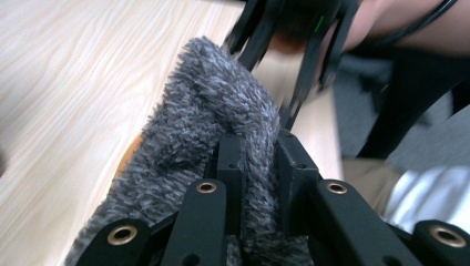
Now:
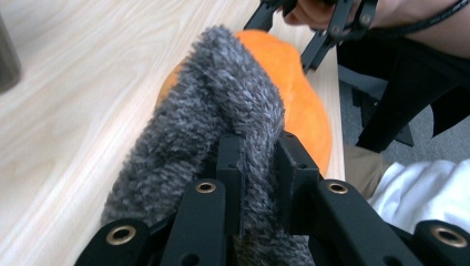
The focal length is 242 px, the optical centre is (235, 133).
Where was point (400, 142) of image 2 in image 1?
[416, 124]
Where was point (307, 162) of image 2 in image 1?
on the gripper
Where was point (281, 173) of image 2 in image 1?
on the gripper
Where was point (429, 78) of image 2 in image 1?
[431, 79]
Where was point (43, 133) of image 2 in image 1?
[32, 226]
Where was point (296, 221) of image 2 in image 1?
on the gripper
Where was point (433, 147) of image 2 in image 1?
[453, 124]
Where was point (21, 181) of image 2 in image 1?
out of view
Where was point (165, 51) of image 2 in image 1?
[148, 104]
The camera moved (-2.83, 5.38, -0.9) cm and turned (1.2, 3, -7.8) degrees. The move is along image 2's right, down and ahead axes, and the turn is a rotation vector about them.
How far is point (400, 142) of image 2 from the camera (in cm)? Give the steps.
Same point in image 1: (416, 124)
Lens distortion: small
Without the rotation = (416, 124) rotated by (-1.2, -3, 7.8) degrees = (396, 152)
Disparity in y = 152 - 142 = 10 px
Pixels from centre = 152 - 133 = 19 px
Depth = (focal length * move down - pixels from centre * move ahead) / disparity = (242 * 5.38 - 19 * (-0.9)) / 10 = (1301.96 - (-17.1)) / 10 = 1319.06 / 10 = 131.9 cm
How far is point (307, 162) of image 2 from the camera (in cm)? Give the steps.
Same point in image 1: it moves with the camera, so can't triangulate
Depth by eye: about 7.8 cm
